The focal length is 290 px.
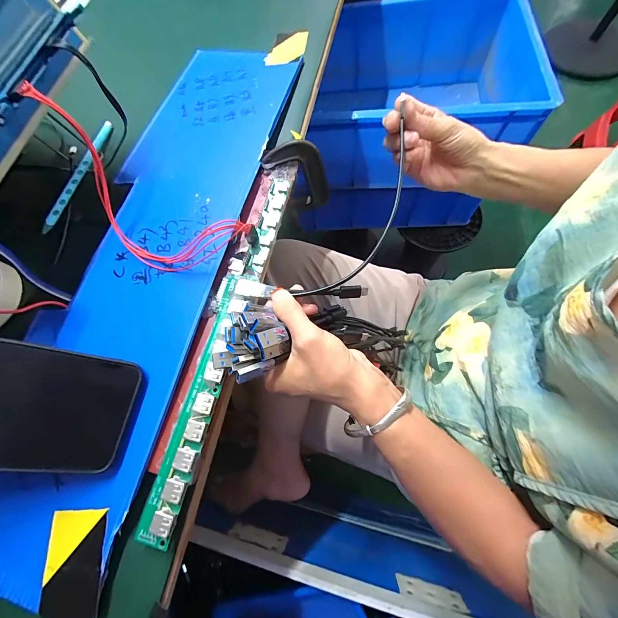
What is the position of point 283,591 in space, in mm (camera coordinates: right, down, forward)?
(-39, 429, 439)

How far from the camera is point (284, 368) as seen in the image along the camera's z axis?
220mm

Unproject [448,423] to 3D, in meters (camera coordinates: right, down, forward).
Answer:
(0.159, 0.130, 0.330)

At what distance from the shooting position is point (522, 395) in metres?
0.23

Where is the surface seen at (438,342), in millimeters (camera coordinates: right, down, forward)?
(165, 43, 369)

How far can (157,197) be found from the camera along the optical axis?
286mm

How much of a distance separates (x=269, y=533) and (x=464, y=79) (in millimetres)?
1053

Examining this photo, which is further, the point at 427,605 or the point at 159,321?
the point at 427,605

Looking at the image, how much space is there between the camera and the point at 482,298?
1.315ft

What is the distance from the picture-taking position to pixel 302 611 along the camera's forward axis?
1.420ft

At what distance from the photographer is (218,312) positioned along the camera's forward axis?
0.805ft

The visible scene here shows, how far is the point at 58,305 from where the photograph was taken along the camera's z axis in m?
0.25

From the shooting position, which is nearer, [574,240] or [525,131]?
[574,240]

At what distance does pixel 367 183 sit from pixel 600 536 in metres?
0.61

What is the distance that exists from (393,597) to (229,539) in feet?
0.77

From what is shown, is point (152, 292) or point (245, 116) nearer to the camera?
point (152, 292)

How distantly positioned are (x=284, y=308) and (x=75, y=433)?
166 millimetres

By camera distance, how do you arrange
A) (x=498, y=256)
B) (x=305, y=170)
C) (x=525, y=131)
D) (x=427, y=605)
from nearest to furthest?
(x=305, y=170) → (x=427, y=605) → (x=525, y=131) → (x=498, y=256)

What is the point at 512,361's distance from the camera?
10.05 inches

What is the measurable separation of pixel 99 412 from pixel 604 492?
31.8cm

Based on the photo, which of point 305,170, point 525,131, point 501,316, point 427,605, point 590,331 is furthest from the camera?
point 525,131

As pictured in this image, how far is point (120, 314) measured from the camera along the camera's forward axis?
0.25 m

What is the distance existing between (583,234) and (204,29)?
0.65 metres
